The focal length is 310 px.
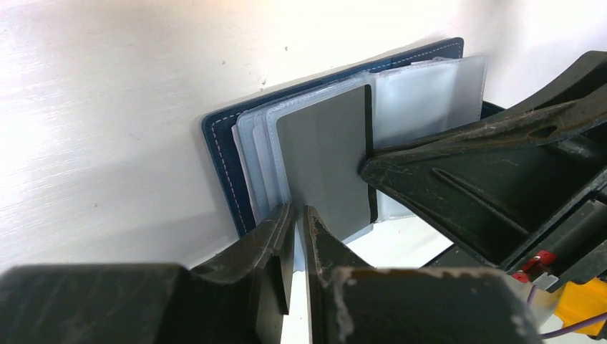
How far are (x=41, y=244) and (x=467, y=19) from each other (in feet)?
0.779

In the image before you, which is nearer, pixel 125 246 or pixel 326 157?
pixel 125 246

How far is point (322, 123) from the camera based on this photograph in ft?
0.469

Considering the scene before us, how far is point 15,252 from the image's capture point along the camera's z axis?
10.4 cm

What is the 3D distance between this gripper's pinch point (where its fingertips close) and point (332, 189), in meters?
0.023

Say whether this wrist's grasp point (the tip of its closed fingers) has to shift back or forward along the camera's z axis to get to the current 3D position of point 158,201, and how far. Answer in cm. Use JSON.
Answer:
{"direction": "back", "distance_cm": 2.5}

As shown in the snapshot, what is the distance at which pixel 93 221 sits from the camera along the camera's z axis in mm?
114

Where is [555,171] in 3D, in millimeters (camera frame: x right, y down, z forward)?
(106, -2, 131)

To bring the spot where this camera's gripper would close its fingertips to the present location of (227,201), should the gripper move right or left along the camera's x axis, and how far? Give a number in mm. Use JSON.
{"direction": "left", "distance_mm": 31}

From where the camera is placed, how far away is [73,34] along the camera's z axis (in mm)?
92

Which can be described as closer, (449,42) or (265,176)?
(265,176)

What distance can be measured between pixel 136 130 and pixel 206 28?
4.4cm

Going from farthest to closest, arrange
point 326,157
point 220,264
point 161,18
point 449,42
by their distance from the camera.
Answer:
point 449,42 > point 326,157 > point 161,18 > point 220,264

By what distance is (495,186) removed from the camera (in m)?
0.142

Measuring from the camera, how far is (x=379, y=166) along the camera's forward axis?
0.159 metres

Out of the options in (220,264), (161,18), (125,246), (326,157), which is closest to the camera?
(220,264)

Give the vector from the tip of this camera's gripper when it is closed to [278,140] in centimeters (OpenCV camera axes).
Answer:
(-0.8, -3.1, -1.5)

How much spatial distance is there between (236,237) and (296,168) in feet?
0.152

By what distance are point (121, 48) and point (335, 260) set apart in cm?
9.4

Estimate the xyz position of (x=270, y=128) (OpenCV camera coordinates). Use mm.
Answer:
(-15, -20, 129)

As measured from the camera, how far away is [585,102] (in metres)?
0.124

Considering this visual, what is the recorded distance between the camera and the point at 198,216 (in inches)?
5.40

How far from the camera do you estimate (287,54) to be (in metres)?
0.131

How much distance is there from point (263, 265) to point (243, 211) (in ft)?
0.232

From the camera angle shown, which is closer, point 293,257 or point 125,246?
point 125,246

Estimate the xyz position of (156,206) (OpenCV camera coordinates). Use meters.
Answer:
(-0.061, 0.012, 0.125)

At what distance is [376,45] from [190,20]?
9.1 centimetres
